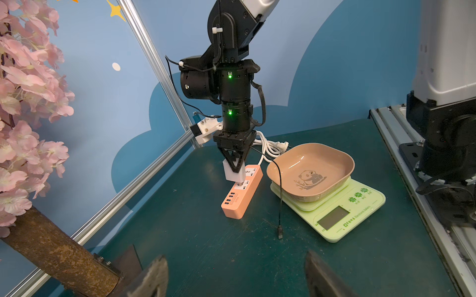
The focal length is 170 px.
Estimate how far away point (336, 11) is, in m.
0.42
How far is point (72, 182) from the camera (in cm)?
43.7
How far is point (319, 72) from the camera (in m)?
0.50
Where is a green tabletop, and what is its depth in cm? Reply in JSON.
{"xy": [205, 244], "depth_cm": 35.5}
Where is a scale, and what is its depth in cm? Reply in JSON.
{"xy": [355, 206], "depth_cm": 28.7}
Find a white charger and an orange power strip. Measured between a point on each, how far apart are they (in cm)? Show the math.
White charger: at (233, 176), depth ~ 39.9 cm
Orange power strip: at (231, 208), depth ~ 36.7 cm
Offset in the image plane ~ 6.4 cm
Depth offset = 39.9 - 36.7 = 3.2 cm
Distance = sqrt(offset in the image plane**2 + depth offset**2) = sqrt(6.4**2 + 3.2**2) = 7.2 cm
